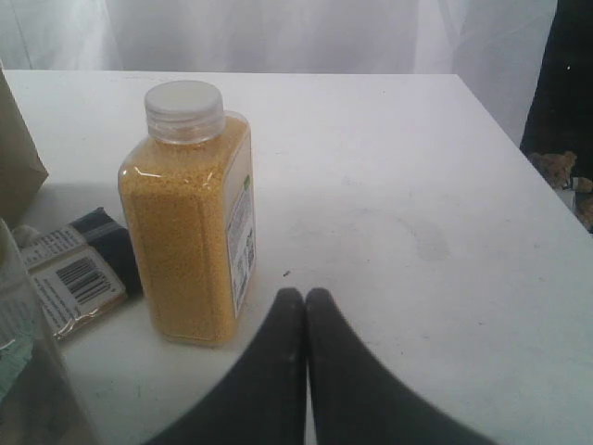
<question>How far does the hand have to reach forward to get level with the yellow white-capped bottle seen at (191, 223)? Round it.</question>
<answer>Around 12 centimetres to go.</answer>
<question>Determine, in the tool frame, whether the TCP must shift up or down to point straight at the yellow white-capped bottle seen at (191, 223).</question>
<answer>It's down in the gripper's frame.</answer>
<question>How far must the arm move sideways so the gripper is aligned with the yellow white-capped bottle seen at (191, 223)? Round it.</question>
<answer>6 centimetres left.</answer>
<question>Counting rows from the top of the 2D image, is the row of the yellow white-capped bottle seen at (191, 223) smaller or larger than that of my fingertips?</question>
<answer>The row number is smaller for the yellow white-capped bottle seen at (191, 223).</answer>
